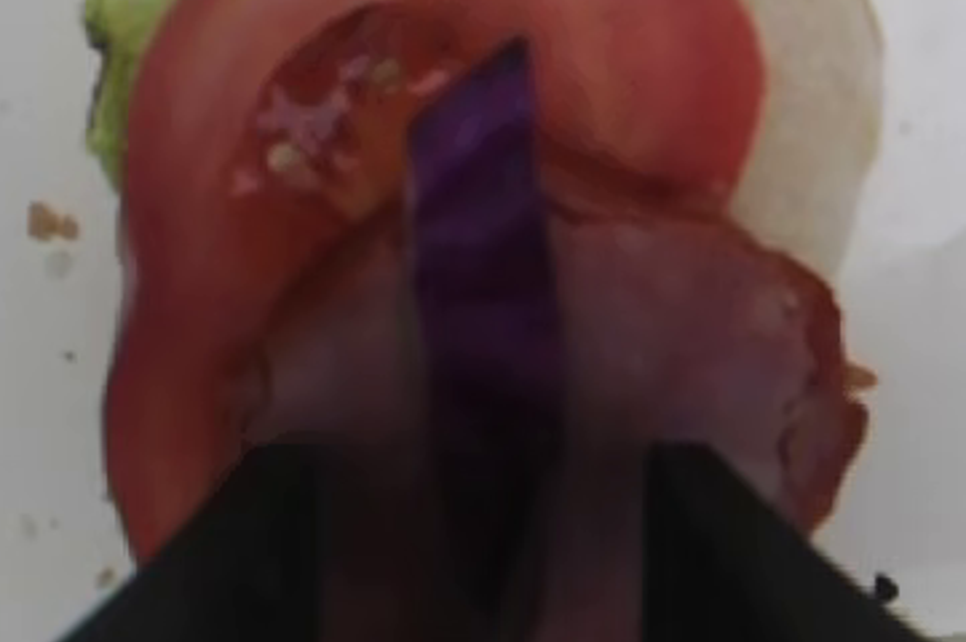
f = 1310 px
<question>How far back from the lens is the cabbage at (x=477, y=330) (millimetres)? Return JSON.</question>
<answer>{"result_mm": 120}</answer>
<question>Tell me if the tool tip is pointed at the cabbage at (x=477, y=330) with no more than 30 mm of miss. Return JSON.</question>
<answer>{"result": true}</answer>
